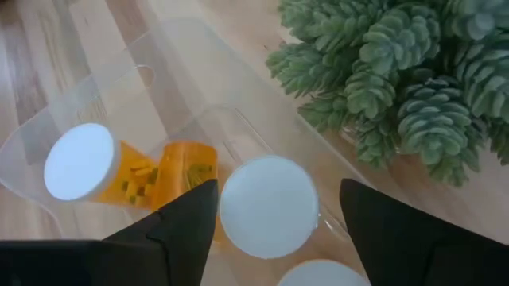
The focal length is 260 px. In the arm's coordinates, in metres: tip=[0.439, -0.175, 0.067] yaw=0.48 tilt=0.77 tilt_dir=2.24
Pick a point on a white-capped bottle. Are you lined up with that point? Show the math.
White-capped bottle: pixel (269, 206)
Where the gripper would land if lowered vertically: (282, 190)
Error right in the image ≈ -0.006 m
Error up in the image ≈ -0.007 m
Image right, in the arm's axes = (cos(yaw), sin(yaw)) = (cos(0.48), sin(0.48)) = (0.887, 0.462)
Image up, in the arm's axes = (-sin(yaw), cos(yaw)) = (-0.462, 0.887)
Move = error right × image right + error up × image up = -0.006 × (0.887, 0.462) + (-0.007) × (-0.462, 0.887) = (-0.002, -0.009) m
Target = tip + move = (0.439, -0.175) + (-0.002, -0.009) = (0.437, -0.184) m
Length of the move = √((-0.002)² + (-0.009)²) = 0.009 m
Lined up (within 0.02 m)? 0.009 < 0.02, so yes
